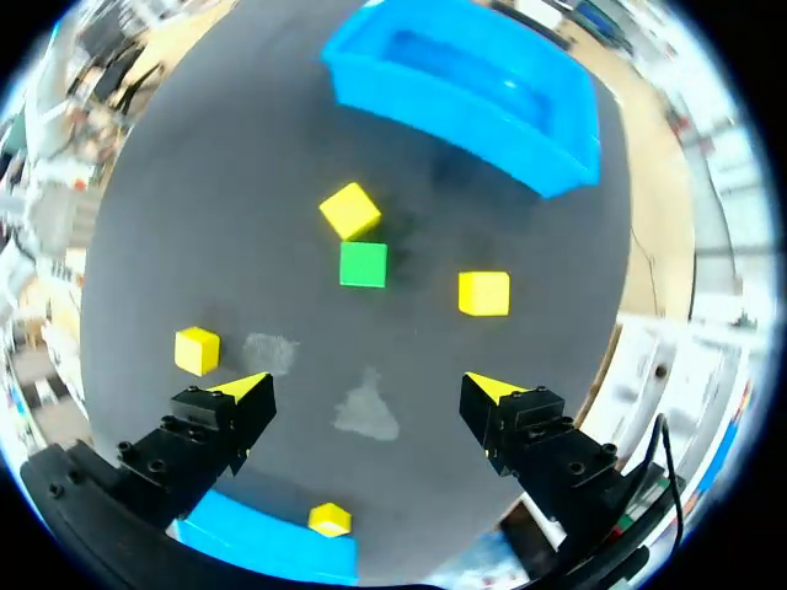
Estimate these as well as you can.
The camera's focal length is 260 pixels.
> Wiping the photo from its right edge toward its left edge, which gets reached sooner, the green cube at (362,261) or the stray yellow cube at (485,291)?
the stray yellow cube
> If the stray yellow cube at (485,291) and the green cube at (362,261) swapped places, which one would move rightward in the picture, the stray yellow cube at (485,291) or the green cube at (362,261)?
the green cube
